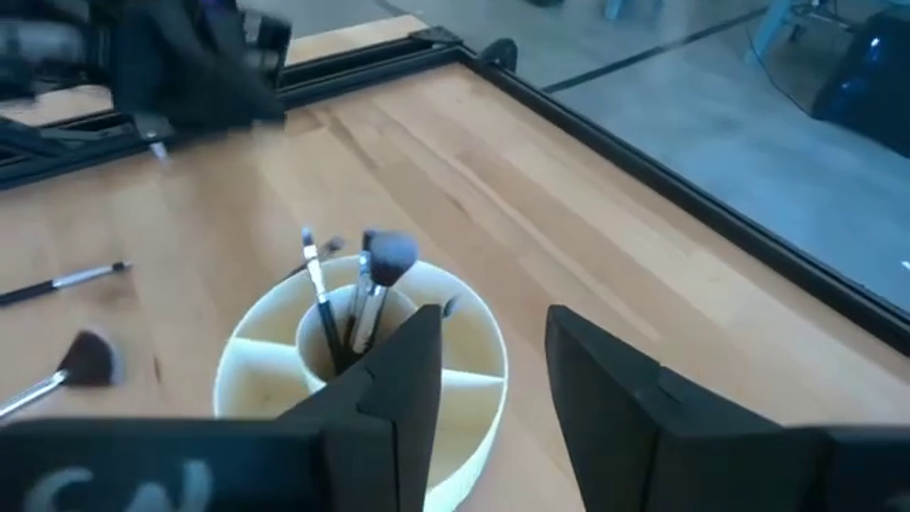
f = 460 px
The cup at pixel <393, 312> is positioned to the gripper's left.
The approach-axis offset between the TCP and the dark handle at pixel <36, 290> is 25.0 centimeters.
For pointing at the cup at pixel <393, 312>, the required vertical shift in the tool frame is down.
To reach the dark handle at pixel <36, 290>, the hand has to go left.
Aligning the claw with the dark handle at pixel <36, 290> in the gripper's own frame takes 35.5 centimeters to the left and 10.5 centimeters down.
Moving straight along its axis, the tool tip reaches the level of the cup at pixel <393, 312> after 11.9 centimeters.
